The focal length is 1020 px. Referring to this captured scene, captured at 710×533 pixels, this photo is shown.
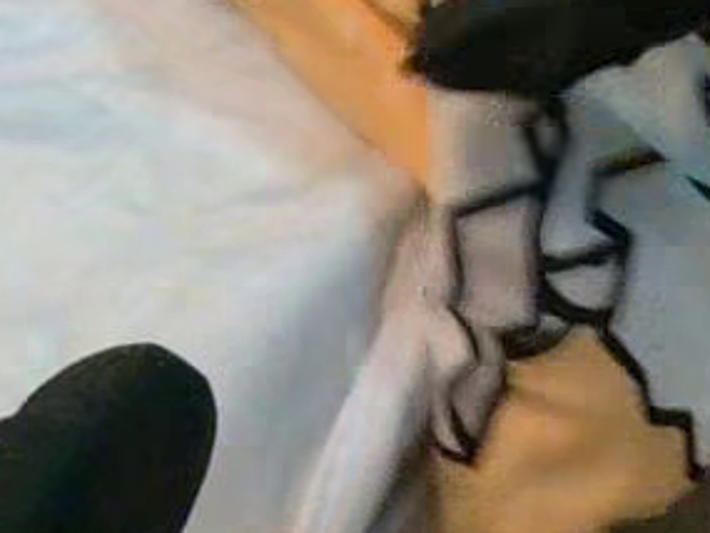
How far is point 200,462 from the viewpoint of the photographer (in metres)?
0.10

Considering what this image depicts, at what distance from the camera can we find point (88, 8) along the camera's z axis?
410mm

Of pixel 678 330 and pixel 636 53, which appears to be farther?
pixel 678 330

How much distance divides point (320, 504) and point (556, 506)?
0.08m

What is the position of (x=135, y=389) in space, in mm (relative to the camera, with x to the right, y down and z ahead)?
(-19, 11, 90)

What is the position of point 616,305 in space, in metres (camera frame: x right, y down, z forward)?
(0.084, 0.013, 0.320)

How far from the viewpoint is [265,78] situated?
37.9 centimetres

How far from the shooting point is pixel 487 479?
0.34 m

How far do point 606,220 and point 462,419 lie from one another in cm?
8.0

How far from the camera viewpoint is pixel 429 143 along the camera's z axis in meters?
0.34

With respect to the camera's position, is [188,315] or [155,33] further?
[155,33]

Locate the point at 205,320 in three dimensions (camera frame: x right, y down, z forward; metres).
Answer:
(-0.047, 0.018, 0.332)

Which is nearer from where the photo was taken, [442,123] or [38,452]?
[38,452]

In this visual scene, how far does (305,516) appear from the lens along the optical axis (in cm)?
32.8

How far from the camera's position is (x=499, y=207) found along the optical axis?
306 mm

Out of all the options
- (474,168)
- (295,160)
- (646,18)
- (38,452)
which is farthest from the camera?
(295,160)

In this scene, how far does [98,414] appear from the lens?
8.3cm

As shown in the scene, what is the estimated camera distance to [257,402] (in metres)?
0.33

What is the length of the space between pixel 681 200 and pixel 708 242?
0.067 ft

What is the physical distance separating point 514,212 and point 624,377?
0.07 meters

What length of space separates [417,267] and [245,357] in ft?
0.22

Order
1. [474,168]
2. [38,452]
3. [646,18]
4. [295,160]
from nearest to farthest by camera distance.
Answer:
1. [38,452]
2. [646,18]
3. [474,168]
4. [295,160]
